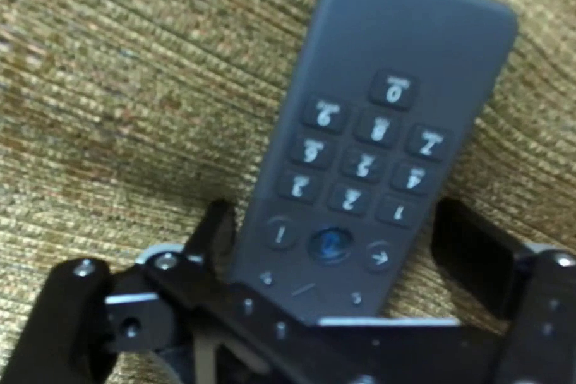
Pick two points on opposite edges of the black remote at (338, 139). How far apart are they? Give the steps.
Real span ≈ 4.7 cm
Endpoints: (278, 117), (444, 179)
Span in pixels = √((444 − 278)² + (179 − 117)²) = 177 px
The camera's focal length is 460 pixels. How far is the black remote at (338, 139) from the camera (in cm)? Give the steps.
Depth = focal length × real span ÷ span in pixels = 460 × 4.7 ÷ 177 = 12.2 cm
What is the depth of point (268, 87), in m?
0.123
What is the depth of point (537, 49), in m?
0.127
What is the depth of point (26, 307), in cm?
13.8
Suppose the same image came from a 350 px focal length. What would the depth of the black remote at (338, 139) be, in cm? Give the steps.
Depth = focal length × real span ÷ span in pixels = 350 × 4.7 ÷ 177 = 9.3 cm
